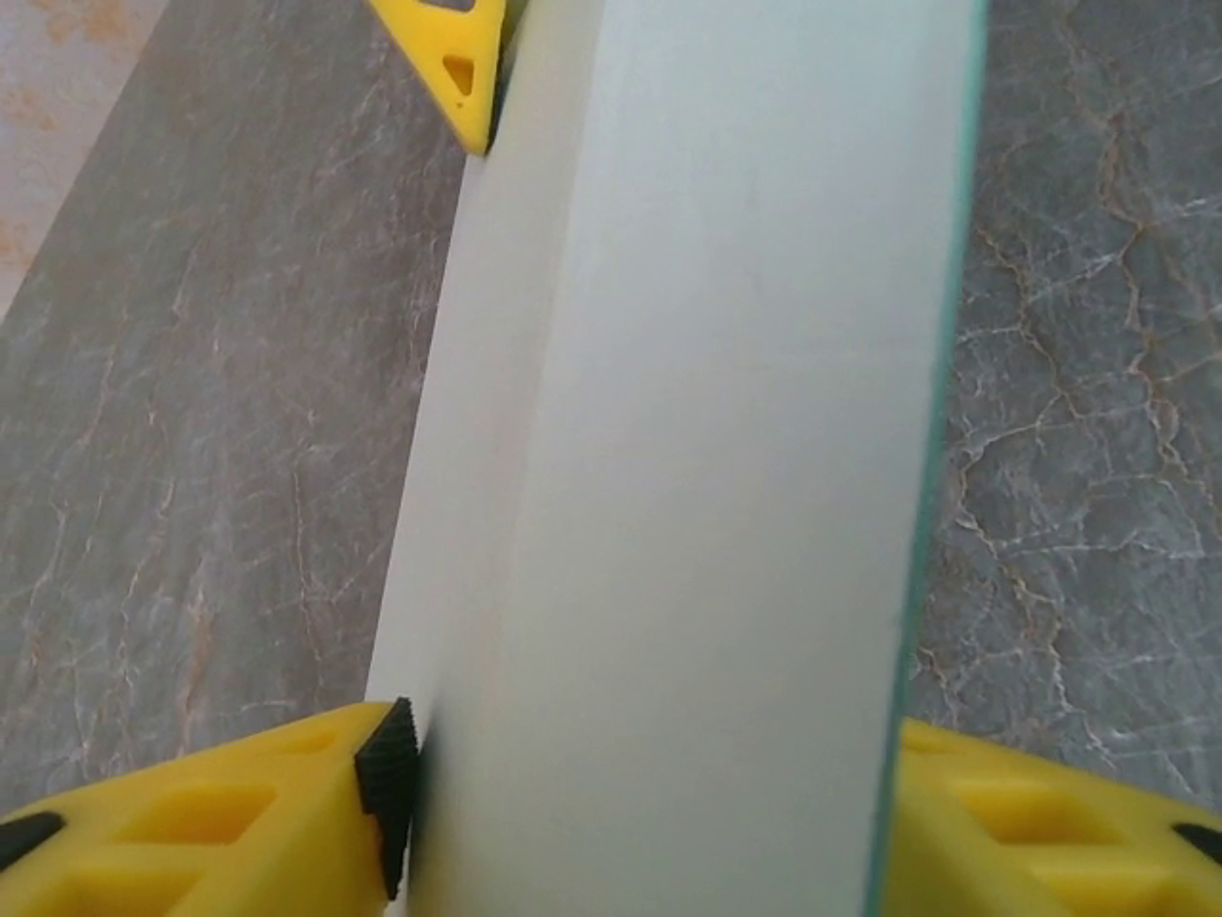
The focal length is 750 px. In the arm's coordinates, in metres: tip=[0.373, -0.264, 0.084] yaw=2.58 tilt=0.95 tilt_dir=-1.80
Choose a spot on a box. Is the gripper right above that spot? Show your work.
Box: at (707, 478)
Where the gripper would land: (611, 738)
Offset right in the picture: about 0.026 m
Offset up in the picture: about 0.017 m
Picture right, in the arm's axes = (cos(yaw), sin(yaw)) = (cos(2.58), sin(2.58)) = (-0.846, 0.533)
Picture up, in the arm's axes = (-sin(yaw), cos(yaw)) = (-0.533, -0.846)
Move = offset right * picture right + offset up * picture up = 0.026 * (-0.846, 0.533) + 0.017 * (-0.533, -0.846) = (-0.031, -0.001) m
New position = tip + move = (0.373, -0.264) + (-0.031, -0.001) = (0.342, -0.265) m
Distance to move = sqrt((-0.031)^2 + (-0.001)^2) = 0.031 m
Lined up (within 0.02 m)? 0.031 >= 0.02, so no
